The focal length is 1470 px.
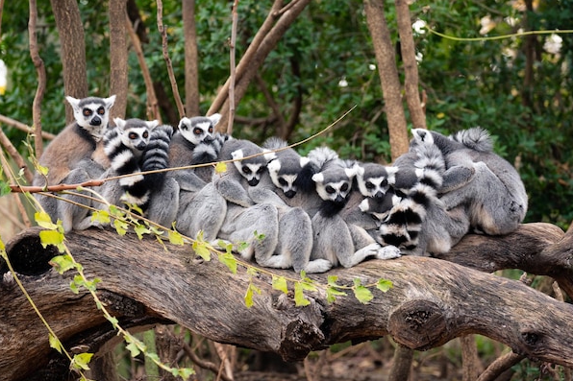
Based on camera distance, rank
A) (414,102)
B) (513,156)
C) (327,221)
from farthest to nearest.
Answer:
(513,156), (414,102), (327,221)

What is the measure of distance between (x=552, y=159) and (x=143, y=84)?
15.2 feet

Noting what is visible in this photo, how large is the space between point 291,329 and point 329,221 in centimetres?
202

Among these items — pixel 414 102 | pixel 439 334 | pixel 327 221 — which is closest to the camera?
pixel 439 334

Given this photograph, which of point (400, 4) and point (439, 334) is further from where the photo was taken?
point (400, 4)

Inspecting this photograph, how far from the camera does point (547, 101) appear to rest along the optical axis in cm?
1829

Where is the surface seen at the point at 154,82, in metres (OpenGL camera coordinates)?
(-1.50, 1.23, -16.60)

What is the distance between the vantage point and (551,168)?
15.5 metres

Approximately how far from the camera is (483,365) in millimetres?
20964

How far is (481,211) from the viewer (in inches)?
409

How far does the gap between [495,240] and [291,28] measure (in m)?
6.25

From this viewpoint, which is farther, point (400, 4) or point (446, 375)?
point (446, 375)

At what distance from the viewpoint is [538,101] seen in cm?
1772

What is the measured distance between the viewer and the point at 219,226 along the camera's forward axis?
32.4 feet

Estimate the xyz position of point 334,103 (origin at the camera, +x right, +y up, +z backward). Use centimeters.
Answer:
(49, 91, -1525)

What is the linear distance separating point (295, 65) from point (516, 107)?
2718 mm

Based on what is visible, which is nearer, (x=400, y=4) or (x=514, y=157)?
(x=400, y=4)

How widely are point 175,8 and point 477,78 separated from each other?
3.72m

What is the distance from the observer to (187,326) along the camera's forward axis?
334 inches

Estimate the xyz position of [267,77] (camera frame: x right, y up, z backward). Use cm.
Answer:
(-23, 140, -1811)

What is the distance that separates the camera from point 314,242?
9.56 m

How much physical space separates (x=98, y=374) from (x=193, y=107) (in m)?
2.99

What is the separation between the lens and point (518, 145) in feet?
48.6
